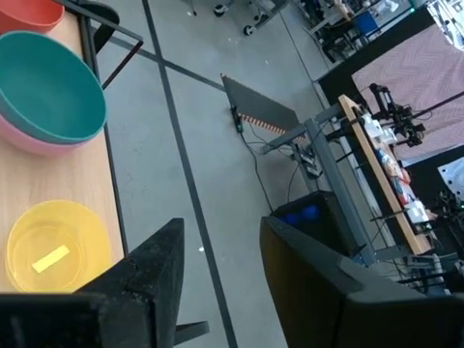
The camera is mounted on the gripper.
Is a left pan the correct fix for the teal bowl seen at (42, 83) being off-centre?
yes
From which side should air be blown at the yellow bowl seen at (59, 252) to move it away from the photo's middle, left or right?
right
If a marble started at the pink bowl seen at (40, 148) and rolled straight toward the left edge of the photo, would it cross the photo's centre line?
no
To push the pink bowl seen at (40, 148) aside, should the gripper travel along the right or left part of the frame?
left
